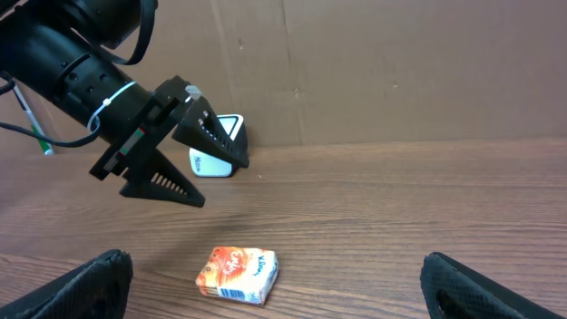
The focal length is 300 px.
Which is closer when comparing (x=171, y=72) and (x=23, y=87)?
(x=171, y=72)

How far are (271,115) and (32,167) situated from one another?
0.704 m

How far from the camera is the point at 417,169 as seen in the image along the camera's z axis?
0.492 m

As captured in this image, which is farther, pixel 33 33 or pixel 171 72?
pixel 171 72

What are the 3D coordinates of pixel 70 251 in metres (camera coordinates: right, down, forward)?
(-0.316, 0.137, 0.431)

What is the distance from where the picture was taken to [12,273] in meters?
0.406

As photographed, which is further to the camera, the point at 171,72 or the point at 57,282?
the point at 171,72

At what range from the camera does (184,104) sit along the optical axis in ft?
0.821

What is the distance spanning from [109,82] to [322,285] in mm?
278

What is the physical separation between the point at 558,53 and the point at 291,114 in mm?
459

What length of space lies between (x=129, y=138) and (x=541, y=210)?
467 millimetres

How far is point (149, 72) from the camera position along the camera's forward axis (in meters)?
0.695

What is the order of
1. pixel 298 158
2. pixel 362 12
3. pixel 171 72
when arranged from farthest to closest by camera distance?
pixel 171 72 > pixel 298 158 > pixel 362 12

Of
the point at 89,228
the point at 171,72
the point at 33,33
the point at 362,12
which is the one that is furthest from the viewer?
the point at 171,72

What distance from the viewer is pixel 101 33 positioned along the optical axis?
0.235m

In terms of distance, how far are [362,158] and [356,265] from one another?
0.883 ft

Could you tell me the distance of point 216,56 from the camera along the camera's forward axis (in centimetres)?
62.7

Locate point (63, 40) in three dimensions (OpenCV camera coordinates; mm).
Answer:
(-167, -90, 220)

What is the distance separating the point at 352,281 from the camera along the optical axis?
311mm

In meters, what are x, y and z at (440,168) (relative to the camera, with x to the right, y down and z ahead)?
(0.259, 0.014, 0.485)

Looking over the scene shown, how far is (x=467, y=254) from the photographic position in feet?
1.045

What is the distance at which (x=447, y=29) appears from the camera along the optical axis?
0.491 meters

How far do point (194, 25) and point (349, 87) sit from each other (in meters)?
0.346
